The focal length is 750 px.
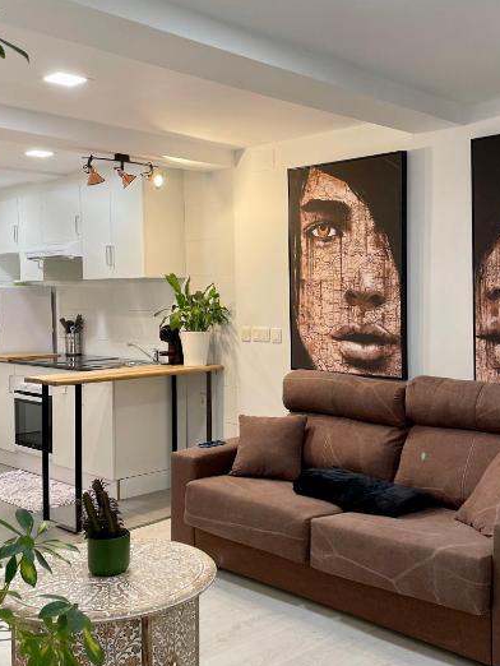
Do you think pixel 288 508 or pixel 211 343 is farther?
pixel 211 343

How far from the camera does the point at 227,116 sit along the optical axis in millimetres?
4187

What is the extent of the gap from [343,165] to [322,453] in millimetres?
1700

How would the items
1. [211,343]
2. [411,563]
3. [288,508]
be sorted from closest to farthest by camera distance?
1. [411,563]
2. [288,508]
3. [211,343]

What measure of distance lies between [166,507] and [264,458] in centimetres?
140

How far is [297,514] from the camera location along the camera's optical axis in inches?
133

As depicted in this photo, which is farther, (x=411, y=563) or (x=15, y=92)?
(x=15, y=92)

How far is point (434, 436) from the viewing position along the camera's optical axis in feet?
12.0

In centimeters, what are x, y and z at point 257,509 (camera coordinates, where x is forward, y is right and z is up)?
(352, 3, -83)

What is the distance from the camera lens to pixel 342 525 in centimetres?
318

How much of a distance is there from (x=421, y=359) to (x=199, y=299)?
1.79m

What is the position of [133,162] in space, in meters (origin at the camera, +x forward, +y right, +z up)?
(5.14, -0.79, 1.16)

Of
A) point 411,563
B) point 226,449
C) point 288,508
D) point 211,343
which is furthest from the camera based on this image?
point 211,343

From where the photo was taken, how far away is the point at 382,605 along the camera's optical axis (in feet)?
10.1

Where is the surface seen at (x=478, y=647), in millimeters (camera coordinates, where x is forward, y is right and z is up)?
(2777, 858, -1178)

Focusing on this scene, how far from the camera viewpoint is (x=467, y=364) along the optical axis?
3.92m

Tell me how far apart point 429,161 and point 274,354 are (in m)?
1.64

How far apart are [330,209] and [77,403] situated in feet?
6.52

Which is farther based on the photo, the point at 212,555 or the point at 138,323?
the point at 138,323

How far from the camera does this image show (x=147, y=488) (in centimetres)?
551

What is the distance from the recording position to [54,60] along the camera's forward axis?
3182 mm

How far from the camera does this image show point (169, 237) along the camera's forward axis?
555 cm

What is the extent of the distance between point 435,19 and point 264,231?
2470 millimetres
